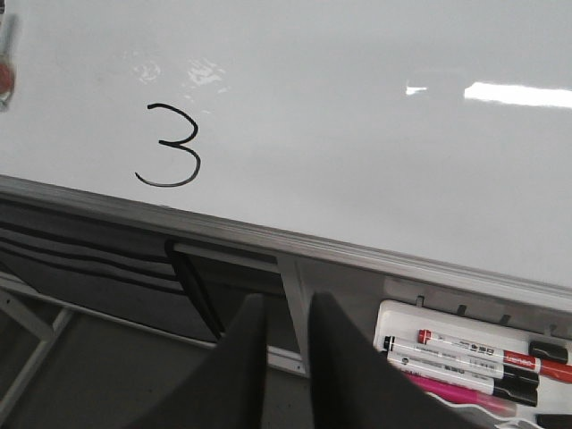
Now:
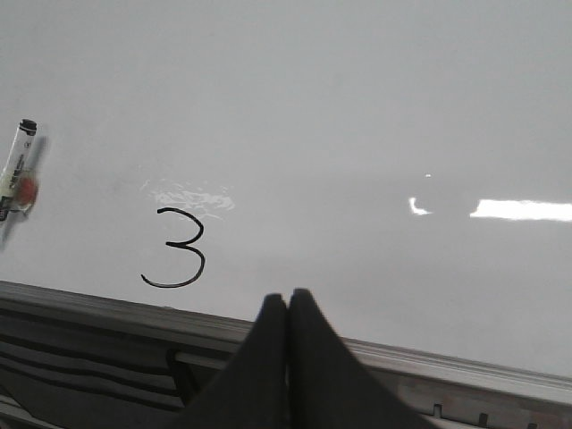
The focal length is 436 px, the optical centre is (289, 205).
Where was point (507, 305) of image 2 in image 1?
[501, 215]
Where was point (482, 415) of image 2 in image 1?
[461, 306]
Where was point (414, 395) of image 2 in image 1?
[399, 287]
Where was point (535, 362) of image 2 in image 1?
[520, 268]
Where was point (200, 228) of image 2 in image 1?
[194, 127]
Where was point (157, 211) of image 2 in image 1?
[147, 106]
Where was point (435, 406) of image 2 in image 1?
[418, 297]
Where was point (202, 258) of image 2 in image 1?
[197, 159]
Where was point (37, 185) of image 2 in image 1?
[14, 71]
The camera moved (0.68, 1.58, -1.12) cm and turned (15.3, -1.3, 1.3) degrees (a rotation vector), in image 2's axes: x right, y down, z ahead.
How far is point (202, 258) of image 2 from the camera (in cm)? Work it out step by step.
Match in image 1: (197, 159)
Lens distortion: small
With the camera's turn undone = (197, 159) rotated by (-15.3, 1.3, -1.3) degrees = (207, 278)
Parallax in y = 278 - 258 = 20 px
Pixels from centre = 278 - 205 = 73 px
Depth = (focal length * move down - pixels from centre * move ahead) / parallax = (436 * 1.58 - 73 * (-1.12)) / 20 = (688.88 - (-81.76)) / 20 = 770.64 / 20 = 38.5 cm
